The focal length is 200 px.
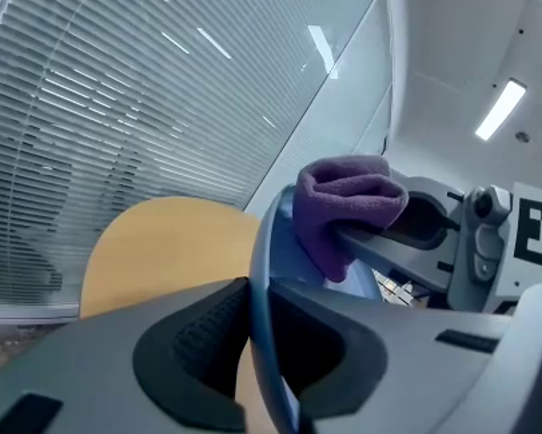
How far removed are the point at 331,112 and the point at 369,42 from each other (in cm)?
57.3

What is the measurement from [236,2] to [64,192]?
742 millimetres

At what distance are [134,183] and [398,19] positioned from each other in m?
2.182

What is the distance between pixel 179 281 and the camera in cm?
34.1

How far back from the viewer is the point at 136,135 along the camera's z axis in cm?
45.2

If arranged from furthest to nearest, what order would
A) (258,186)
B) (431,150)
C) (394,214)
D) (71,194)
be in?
(431,150) → (258,186) → (71,194) → (394,214)

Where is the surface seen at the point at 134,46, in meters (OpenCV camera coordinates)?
(-0.316, -0.391, 0.301)

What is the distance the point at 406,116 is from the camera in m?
2.996

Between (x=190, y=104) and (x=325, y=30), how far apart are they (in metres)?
0.726

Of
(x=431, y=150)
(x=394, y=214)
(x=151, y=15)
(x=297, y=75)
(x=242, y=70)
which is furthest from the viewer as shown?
(x=431, y=150)

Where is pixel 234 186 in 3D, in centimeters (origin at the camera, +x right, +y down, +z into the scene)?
(-16.5, -13.7, 89.4)

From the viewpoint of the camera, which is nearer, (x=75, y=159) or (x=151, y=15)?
(x=151, y=15)

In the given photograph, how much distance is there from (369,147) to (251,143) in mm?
1958

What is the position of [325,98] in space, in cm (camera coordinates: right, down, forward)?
(31.5, -64.4, 98.4)

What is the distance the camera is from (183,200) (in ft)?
2.092

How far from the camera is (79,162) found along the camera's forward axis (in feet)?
1.228

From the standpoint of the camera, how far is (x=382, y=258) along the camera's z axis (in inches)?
5.91

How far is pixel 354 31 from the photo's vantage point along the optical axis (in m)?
0.800

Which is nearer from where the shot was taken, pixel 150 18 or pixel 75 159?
pixel 150 18

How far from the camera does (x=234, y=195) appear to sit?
0.935 m

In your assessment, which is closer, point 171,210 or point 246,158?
point 171,210

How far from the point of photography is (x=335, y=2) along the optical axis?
592mm

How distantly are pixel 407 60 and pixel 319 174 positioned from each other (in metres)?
2.874
